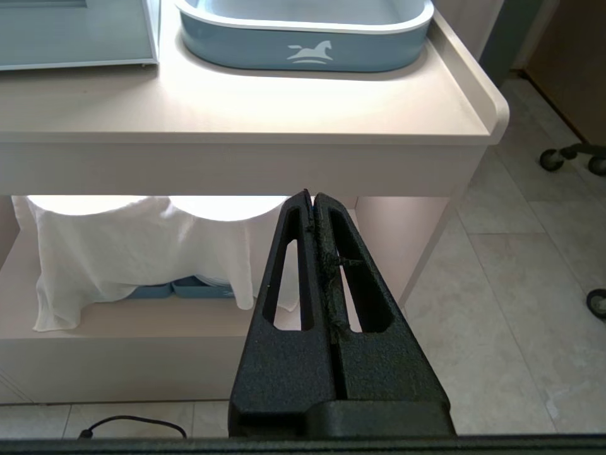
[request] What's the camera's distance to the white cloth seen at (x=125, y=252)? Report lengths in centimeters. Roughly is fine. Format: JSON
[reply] {"estimate_cm": 71}
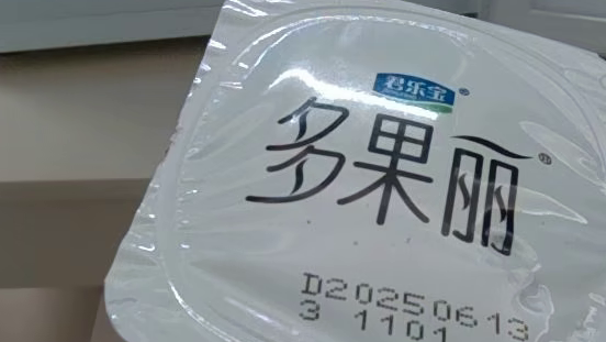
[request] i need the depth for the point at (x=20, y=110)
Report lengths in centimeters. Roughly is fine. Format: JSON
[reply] {"estimate_cm": 47}
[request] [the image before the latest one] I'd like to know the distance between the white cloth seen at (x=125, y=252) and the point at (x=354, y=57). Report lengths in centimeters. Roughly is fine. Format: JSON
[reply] {"estimate_cm": 50}
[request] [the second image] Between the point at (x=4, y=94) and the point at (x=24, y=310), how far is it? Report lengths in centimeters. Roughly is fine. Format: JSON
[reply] {"estimate_cm": 29}
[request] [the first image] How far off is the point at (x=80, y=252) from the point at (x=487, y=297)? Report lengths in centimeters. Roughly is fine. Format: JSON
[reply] {"estimate_cm": 119}
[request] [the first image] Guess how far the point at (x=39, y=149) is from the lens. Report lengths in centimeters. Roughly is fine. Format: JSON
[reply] {"estimate_cm": 42}
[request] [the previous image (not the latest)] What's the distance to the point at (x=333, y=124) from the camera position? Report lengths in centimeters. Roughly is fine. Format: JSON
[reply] {"estimate_cm": 45}
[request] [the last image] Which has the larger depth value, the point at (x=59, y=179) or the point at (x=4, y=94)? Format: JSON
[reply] {"estimate": "point at (x=4, y=94)"}
